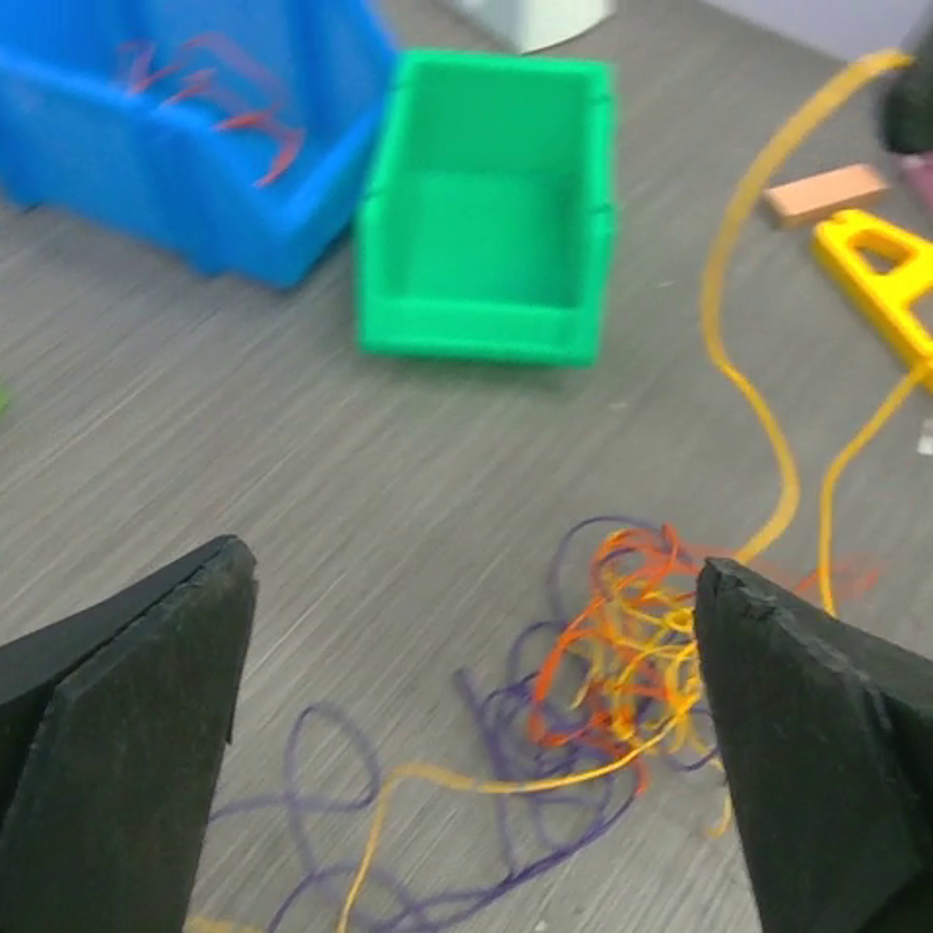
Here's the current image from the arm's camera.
estimated depth of the green plastic bin at column 486, row 212	52 centimeters
TCP advance needed to reach the blue bin at column 98, row 150	33 centimeters
sideways alignment to the blue bin at column 98, row 150	left: 20 centimeters
